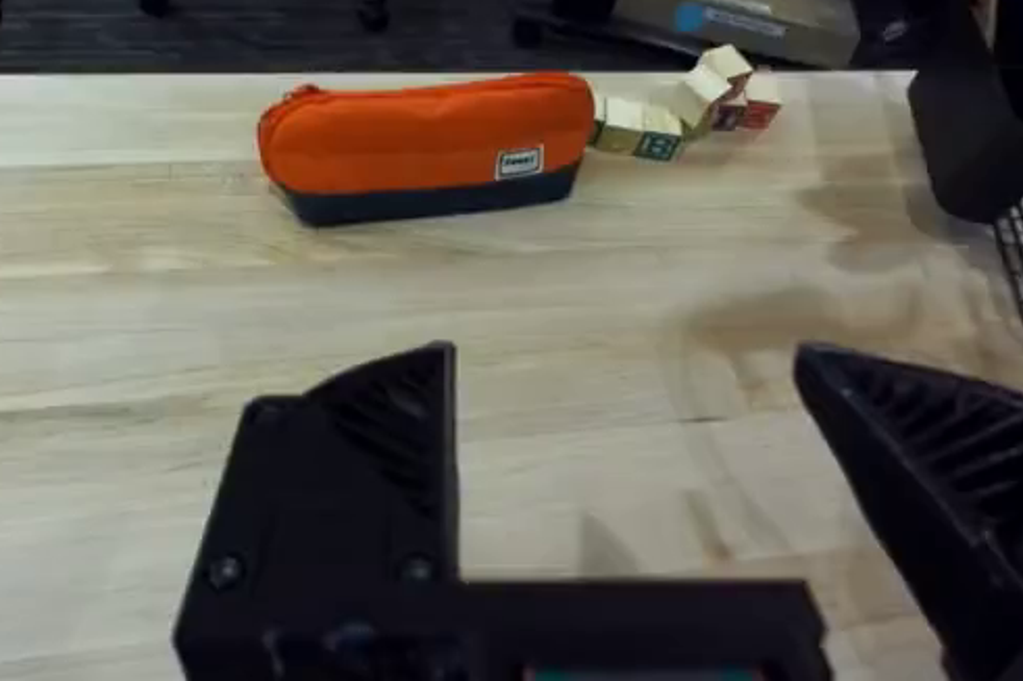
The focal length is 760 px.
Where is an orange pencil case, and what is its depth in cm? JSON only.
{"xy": [423, 140], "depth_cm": 49.6}
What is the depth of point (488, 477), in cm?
46.4
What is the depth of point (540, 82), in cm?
50.6
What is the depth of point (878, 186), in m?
0.629
